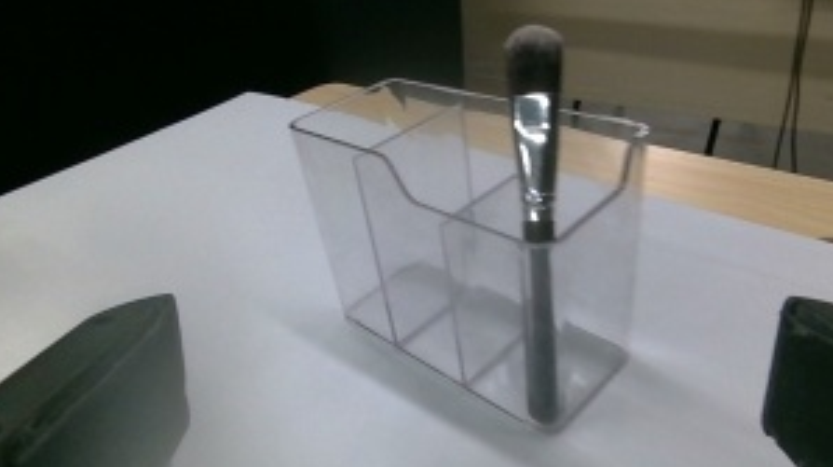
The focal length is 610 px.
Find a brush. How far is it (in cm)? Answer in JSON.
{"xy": [535, 43], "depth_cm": 21.3}
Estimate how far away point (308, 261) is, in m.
0.35
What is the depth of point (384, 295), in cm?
25.7
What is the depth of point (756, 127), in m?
1.31
